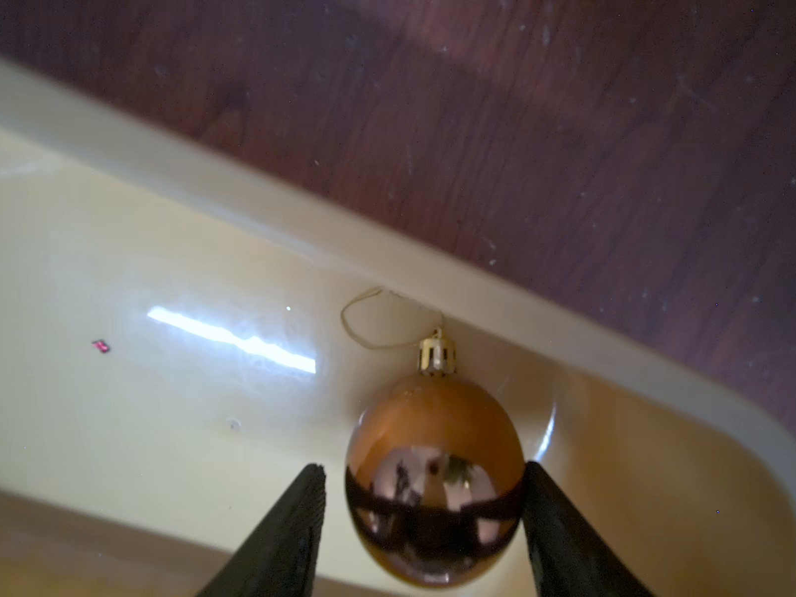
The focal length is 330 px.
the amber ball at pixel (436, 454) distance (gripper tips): 2.4 cm
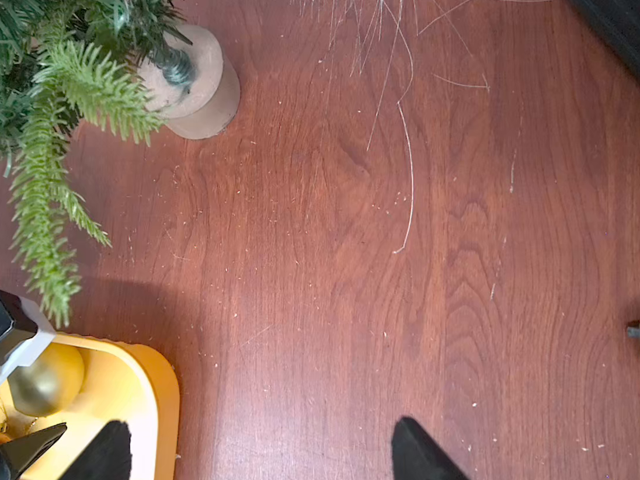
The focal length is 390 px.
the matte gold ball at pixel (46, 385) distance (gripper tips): 30.4 cm
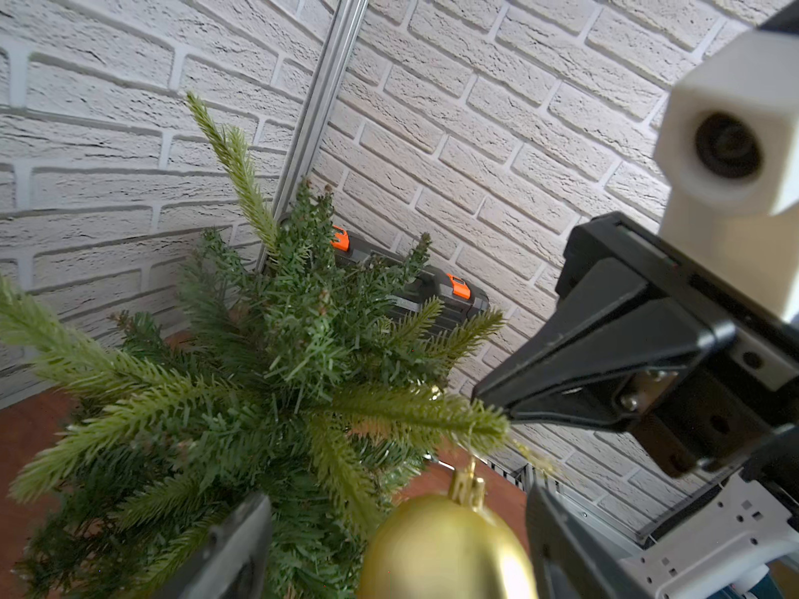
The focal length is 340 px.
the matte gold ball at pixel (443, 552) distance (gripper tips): 1.6 cm
